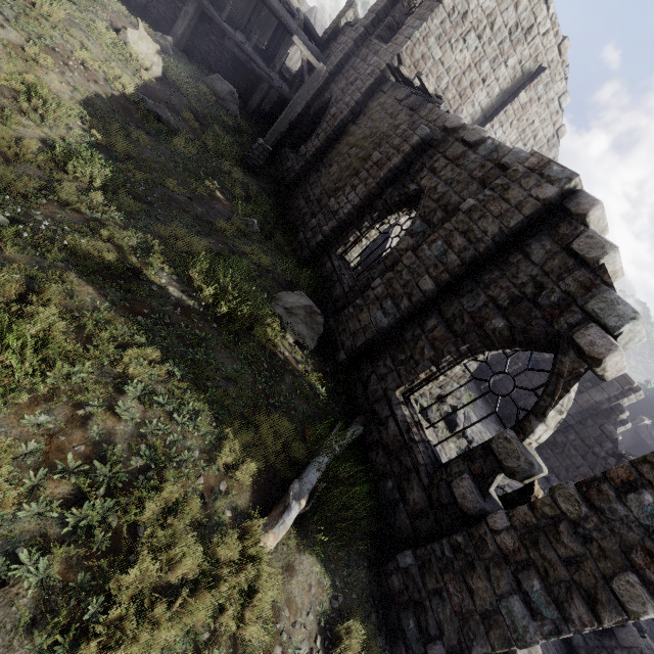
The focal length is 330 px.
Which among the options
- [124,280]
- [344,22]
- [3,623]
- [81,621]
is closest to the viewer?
[3,623]

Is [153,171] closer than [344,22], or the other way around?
[153,171]

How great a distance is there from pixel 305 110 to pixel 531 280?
15712 millimetres

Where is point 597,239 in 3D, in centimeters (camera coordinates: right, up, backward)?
(444, 143, -537)

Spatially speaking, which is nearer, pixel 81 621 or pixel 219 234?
pixel 81 621

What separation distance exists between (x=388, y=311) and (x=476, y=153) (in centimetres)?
447

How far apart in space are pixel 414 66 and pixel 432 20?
135 centimetres

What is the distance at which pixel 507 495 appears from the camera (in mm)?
6105

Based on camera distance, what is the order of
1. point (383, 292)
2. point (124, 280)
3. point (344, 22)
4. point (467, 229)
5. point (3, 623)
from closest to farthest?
point (3, 623) → point (124, 280) → point (467, 229) → point (383, 292) → point (344, 22)

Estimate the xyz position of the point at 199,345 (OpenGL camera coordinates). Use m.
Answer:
(-2.10, -0.31, -5.41)

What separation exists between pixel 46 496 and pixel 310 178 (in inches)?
536

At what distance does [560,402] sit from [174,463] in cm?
562

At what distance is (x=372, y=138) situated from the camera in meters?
11.6

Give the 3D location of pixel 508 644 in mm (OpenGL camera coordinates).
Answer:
(2288, -4003, -4125)

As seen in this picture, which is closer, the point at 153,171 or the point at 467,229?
the point at 467,229

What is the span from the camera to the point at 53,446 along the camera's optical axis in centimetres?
318

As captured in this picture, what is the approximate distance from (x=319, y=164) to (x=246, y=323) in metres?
10.1

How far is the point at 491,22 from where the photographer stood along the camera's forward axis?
12266mm

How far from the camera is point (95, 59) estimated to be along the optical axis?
925cm

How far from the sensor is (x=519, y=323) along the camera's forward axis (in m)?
5.80

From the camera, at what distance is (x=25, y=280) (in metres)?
4.07

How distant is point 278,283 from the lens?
9016 millimetres

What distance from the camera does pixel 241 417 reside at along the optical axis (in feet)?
16.6
